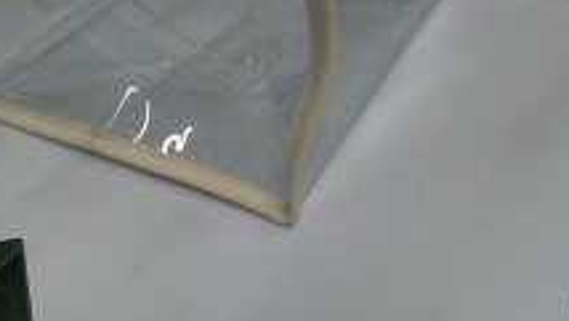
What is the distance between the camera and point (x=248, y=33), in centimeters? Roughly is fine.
36
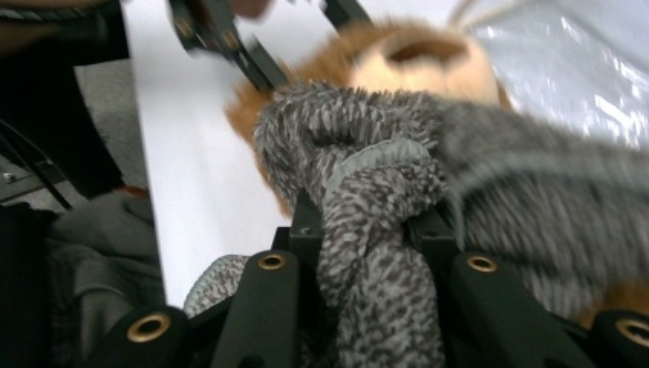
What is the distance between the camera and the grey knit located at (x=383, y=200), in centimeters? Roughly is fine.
8
